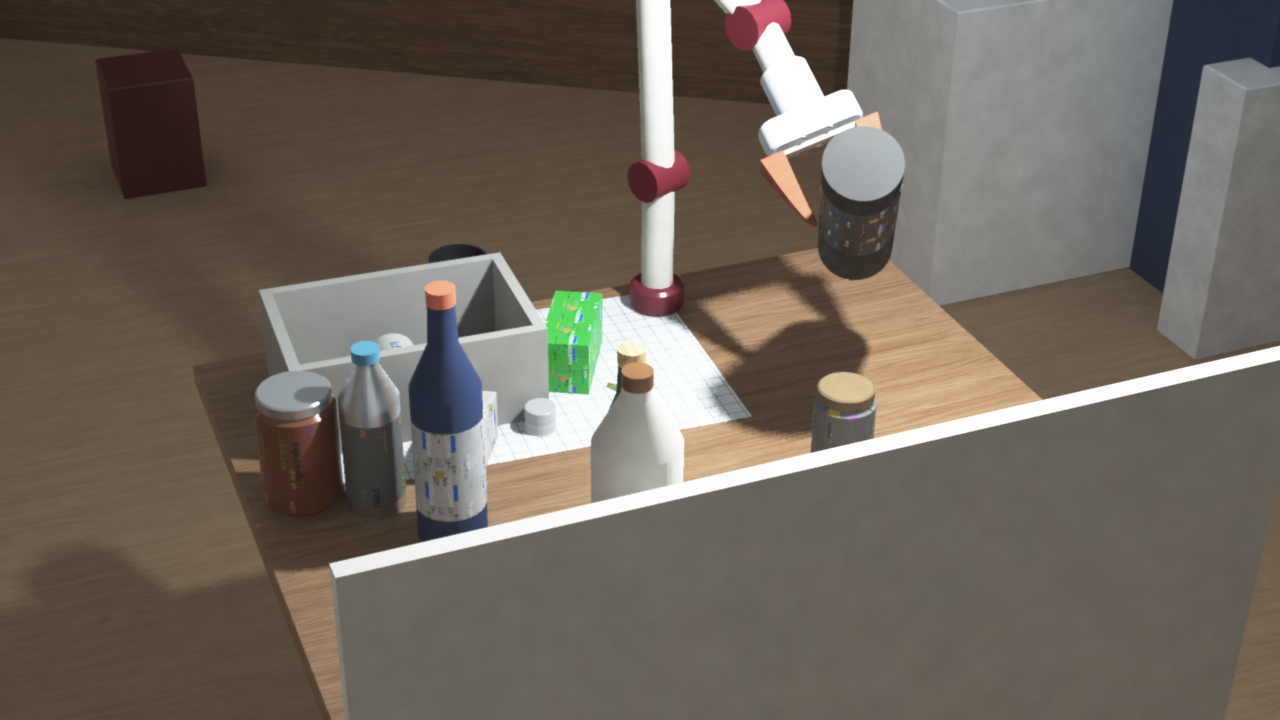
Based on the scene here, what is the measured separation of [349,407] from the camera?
1.965 meters

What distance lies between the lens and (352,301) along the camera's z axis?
7.414 feet

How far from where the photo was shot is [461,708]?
5.279ft

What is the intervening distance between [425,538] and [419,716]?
41.1cm

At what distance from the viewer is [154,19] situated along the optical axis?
5246mm

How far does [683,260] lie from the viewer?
4.239 meters

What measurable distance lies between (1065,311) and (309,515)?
241.0 cm

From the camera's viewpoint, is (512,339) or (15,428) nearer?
(512,339)

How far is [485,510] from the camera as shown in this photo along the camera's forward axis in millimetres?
1991

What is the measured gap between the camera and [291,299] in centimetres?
223.0

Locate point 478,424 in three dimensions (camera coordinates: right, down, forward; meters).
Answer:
(-0.168, 0.067, 1.925)

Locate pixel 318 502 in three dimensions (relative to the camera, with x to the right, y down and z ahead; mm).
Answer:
(-351, 156, 2026)

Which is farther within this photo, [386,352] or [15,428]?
[15,428]

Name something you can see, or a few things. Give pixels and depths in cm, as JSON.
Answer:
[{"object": "cylinder", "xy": [540, 417], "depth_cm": 216.0}]

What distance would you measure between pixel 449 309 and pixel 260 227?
2.611 meters

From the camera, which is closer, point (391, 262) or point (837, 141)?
point (837, 141)

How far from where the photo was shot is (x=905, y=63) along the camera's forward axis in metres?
3.939

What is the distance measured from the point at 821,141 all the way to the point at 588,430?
0.434 meters
